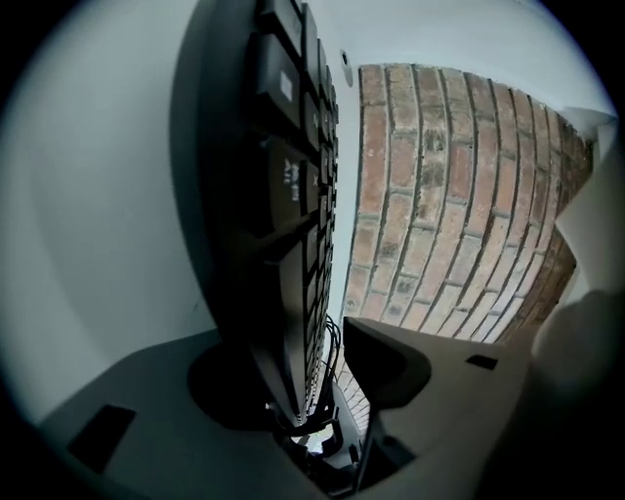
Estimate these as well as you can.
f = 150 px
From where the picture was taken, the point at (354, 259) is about 41.8 cm away.
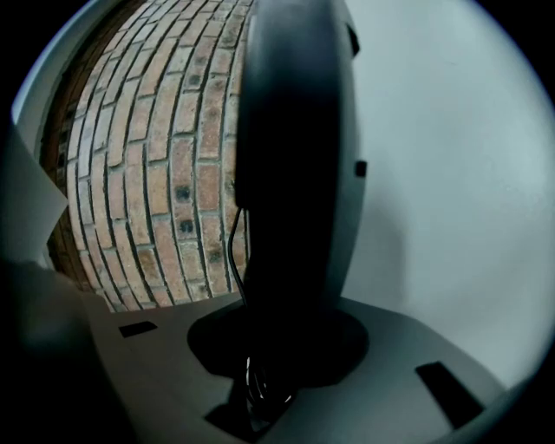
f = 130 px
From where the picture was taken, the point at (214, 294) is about 39.5 cm away.
